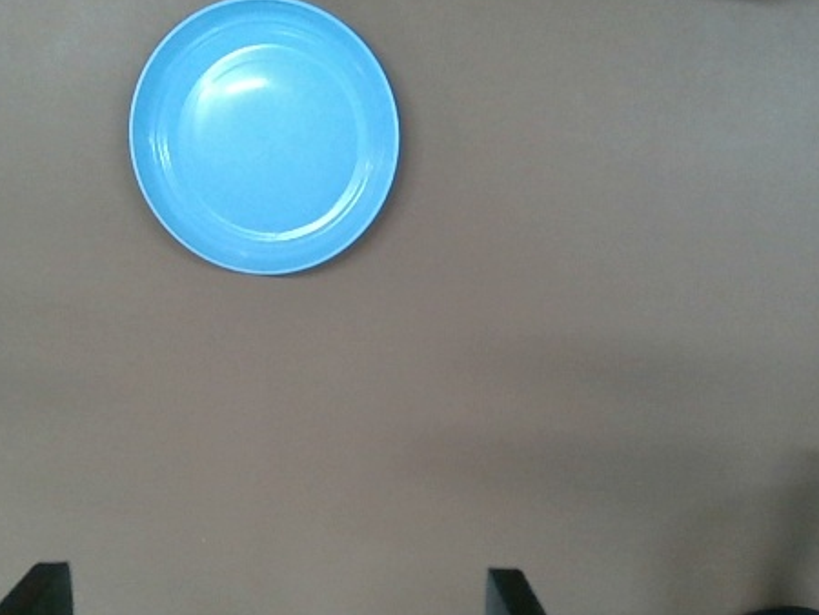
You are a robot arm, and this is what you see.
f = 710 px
Query: Along the approach axis only, how far from the fingertips to the blue plate at pixel x=264, y=135 in centimetres? Answer in JSON.
Result: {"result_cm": 39.3}
Query: How far do the fingertips need to slide left or right to match up with the blue plate at pixel x=264, y=135 in centimetres? Answer in JSON. Positive means right.
Result: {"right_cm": -3.7}
Query: In the camera on the hand, the blue plate at pixel x=264, y=135 is how much up or down from the gripper center line in centimetres? Answer in JSON. Positive means up.
Result: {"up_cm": 16.2}
